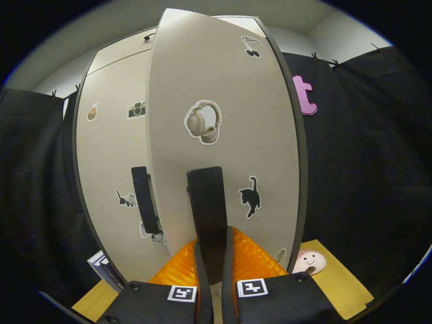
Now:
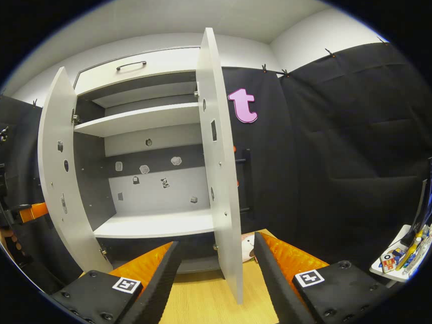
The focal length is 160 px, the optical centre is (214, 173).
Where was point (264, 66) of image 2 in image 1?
[314, 54]
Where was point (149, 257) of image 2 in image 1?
on the gripper
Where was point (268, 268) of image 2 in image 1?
on the gripper
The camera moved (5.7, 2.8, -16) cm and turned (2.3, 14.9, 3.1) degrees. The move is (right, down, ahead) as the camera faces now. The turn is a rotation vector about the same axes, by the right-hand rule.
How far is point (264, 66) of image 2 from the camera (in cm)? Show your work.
Match in image 1: (314, 54)
Lens distortion: too large to triangulate
Depth by eye ≈ 100.2 cm
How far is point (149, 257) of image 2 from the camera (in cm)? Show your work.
Match in image 1: it moves with the camera, so can't triangulate
Depth by eye ≈ 10.7 cm
